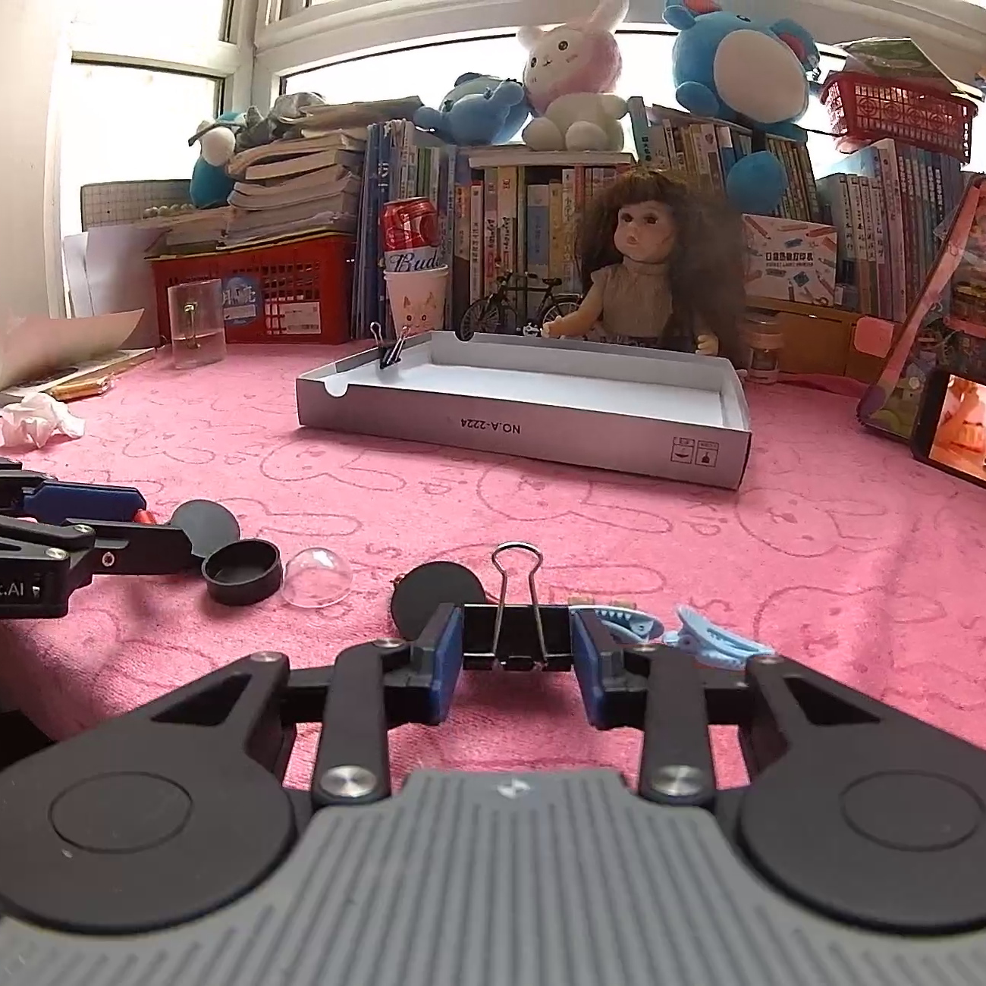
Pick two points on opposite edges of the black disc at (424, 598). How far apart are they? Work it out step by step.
Real size ≈ 3.2 cm
Edges: (391, 616), (473, 572)
Size in the image = √((473 - 391)² + (616 - 572)²) = 93 px
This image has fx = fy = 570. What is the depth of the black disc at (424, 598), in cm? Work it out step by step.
Distance from the camera = focal length × real size / size in the image = 570 × 3.2 / 93 = 19.6 cm
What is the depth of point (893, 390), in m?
0.400
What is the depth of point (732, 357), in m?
0.541
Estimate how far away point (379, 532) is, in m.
0.253
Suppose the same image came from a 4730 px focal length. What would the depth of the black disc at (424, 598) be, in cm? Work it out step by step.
Distance from the camera = focal length × real size / size in the image = 4730 × 3.2 / 93 = 162.8 cm
